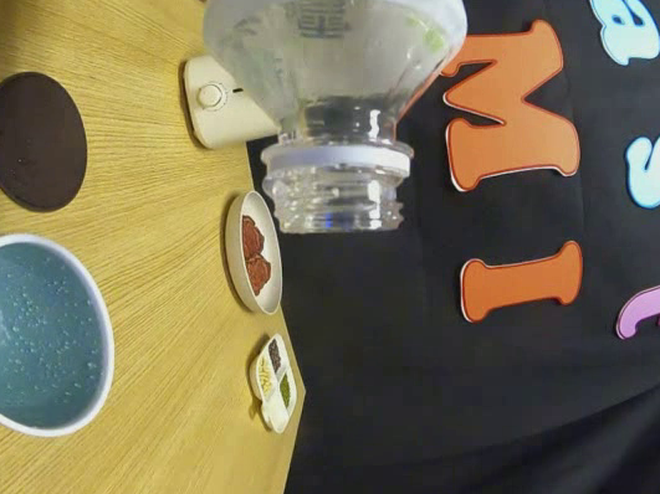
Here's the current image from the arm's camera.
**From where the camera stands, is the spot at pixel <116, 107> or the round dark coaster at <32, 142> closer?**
the round dark coaster at <32, 142>

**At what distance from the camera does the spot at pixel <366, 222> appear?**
about 3.4 inches

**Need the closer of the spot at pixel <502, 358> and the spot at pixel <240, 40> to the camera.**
the spot at pixel <240, 40>

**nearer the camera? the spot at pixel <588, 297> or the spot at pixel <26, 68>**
the spot at pixel <26, 68>

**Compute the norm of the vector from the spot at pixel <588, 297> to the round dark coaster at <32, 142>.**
about 41.1 inches

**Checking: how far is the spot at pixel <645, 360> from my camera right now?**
about 36.6 inches

